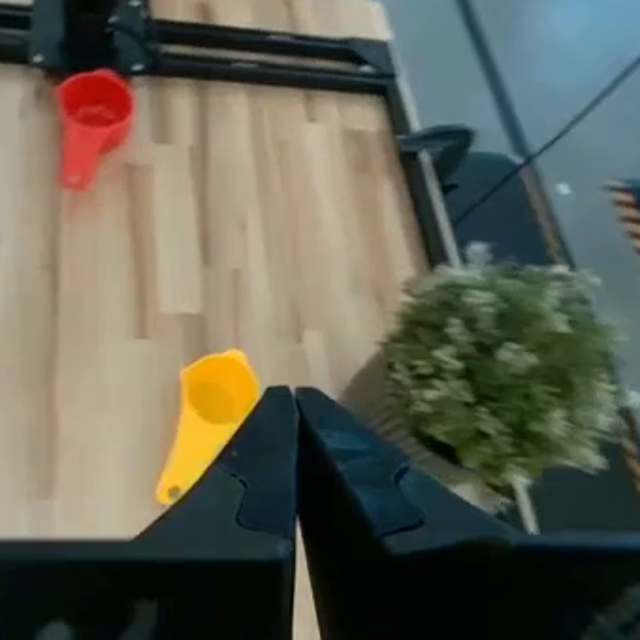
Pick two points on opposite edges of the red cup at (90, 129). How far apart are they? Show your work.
Physical size: about 6.4 cm
Edge pixels: (62, 130), (128, 128)
Size in the image = sqrt((128 - 62)^2 + (130 - 128)^2) = 66 px
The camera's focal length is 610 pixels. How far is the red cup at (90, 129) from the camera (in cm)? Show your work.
Depth = focal length * physical size / size in the image = 610 * 6.4 / 66 = 59.2 cm
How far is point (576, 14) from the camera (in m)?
2.606
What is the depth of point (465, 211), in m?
1.890
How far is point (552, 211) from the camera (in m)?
2.000
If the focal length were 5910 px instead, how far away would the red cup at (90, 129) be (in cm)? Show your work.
Depth = focal length * physical size / size in the image = 5910 * 6.4 / 66 = 573.1 cm
